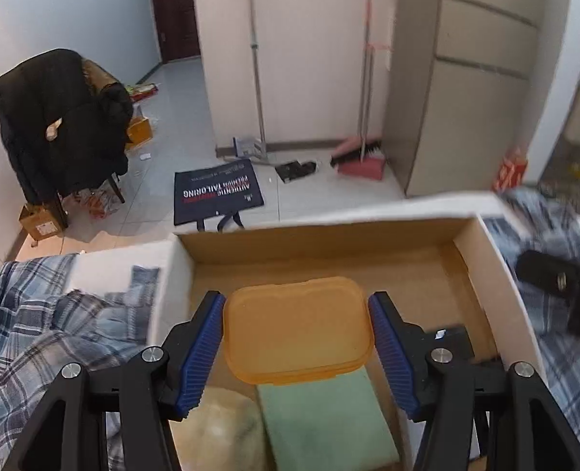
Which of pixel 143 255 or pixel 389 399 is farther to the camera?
pixel 143 255

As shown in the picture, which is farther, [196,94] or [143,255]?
[196,94]

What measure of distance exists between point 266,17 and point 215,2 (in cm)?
24.9

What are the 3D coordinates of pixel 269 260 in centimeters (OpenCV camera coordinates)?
(-1.5, 1.9, 22.9)

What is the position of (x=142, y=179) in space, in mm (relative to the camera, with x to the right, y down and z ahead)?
(-852, -313, 1541)

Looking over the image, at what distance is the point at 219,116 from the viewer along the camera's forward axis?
1459 mm

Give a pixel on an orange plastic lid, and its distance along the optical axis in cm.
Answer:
(296, 331), 10.3 cm

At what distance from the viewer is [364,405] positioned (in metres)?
0.155

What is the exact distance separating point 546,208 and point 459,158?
3.490ft

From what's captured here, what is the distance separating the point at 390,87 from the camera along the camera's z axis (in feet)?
4.284

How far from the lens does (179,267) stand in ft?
0.655

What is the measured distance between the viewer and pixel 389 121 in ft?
4.605

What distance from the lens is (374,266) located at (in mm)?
226

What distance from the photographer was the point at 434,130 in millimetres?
1048

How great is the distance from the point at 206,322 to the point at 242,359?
2.0cm

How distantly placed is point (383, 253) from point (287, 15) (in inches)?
51.82

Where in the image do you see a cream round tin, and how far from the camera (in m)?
(220, 449), 0.093 m

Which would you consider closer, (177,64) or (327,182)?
(327,182)

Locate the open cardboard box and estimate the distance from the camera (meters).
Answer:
(498,275), 0.179 meters

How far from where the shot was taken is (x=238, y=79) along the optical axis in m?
1.297

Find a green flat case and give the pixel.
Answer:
(326, 430)
